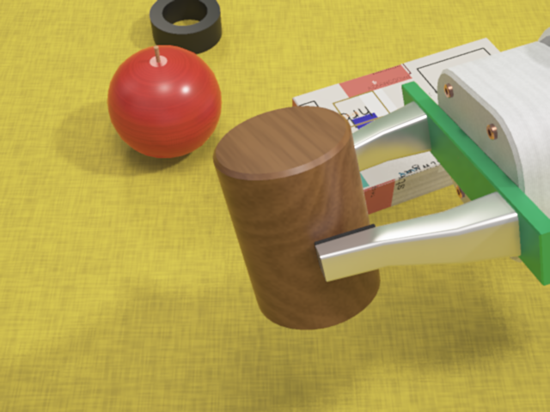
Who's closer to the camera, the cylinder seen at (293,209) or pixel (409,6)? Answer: the cylinder seen at (293,209)
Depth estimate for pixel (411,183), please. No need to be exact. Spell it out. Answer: forty-four centimetres
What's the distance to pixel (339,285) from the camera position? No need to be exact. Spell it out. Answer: twenty-five centimetres
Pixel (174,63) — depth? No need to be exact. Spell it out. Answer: forty-four centimetres
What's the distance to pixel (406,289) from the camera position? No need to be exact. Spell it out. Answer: forty-two centimetres
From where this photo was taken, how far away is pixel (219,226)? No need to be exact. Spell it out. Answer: forty-four centimetres
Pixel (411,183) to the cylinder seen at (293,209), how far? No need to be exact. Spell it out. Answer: twenty-three centimetres
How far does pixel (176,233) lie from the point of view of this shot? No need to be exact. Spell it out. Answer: forty-four centimetres
